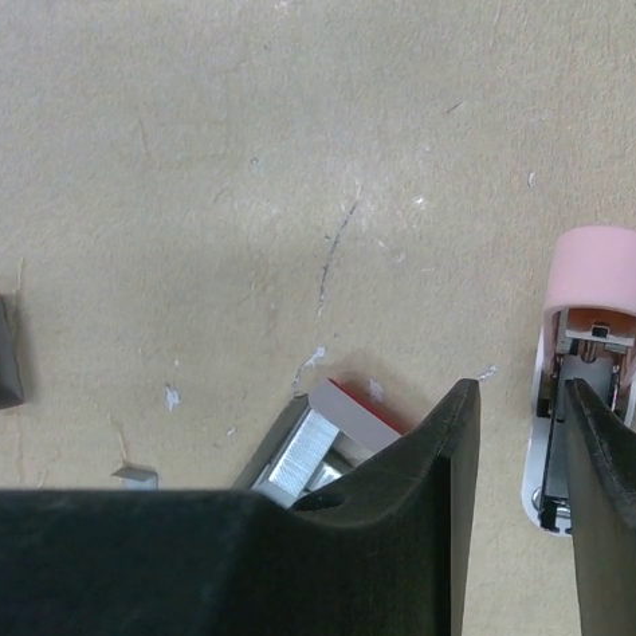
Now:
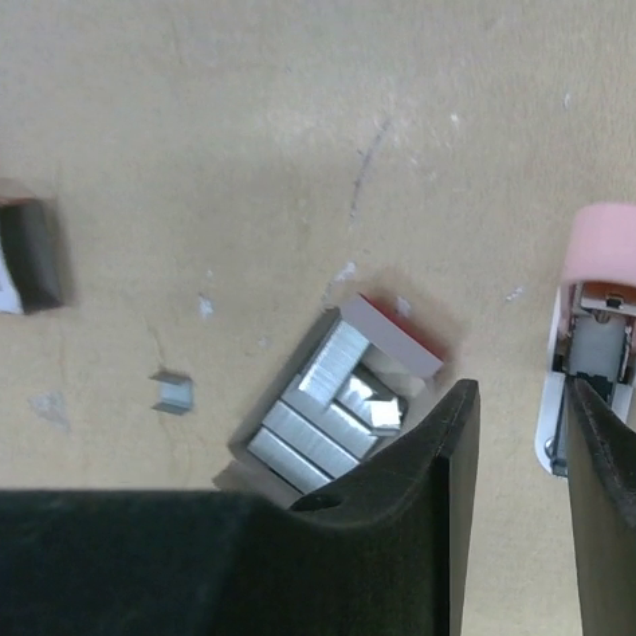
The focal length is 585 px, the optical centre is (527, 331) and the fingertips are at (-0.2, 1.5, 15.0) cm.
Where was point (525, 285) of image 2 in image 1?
[499, 362]
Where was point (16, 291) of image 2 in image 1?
out of view
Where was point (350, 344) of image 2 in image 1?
[321, 431]
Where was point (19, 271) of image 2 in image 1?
out of view
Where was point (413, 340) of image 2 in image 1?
[386, 424]
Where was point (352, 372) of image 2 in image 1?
[323, 460]
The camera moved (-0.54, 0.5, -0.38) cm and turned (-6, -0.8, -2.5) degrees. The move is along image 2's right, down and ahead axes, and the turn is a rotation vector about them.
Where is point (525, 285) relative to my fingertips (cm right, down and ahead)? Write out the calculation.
Match in image 1: (499, 362)
Lens distortion: small
With the camera's turn undone = (499, 362) rotated by (6, 0.8, 2.5) degrees = (507, 300)
Disparity in x = 507 - 525 = -18 px
Pixels from centre = 507 - 527 = -20 px
Depth = (focal length · move right - pixels from centre · move ahead) / disparity = (585 · (-0.54) - (-20) · (-0.38)) / (-18) = (-315.9 - 7.6) / (-18) = -323.5 / (-18) = 18.0 cm
Right of the camera = (x - centre x) · depth / focal length = (525 - 527) · 18.0 / 585 = -0.1 cm
Down from the camera = (y - centre y) · depth / focal length = (285 - 331) · 18.0 / 585 = -1.4 cm
From the fingertips = (right, down, depth) - fingertips = (-0.1, -1.4, 18.0) - (-0.2, 1.5, 15.0) = (0.1, -2.9, 3.0) cm
If I closed now, would that point be between the fingertips? no
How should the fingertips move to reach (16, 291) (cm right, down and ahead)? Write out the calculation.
Match in image 1: out of view, so can't triangulate
Estimated depth ≈ 18.9 cm
Right of the camera ≈ -16.8 cm
Down from the camera ≈ -1.3 cm
From the fingertips = (right, down, depth) - fingertips = (-16.8, -1.3, 18.9) - (-0.2, 1.5, 15.0) = (-16.6, -2.8, 3.9) cm
If I closed now, would that point be between the fingertips? no
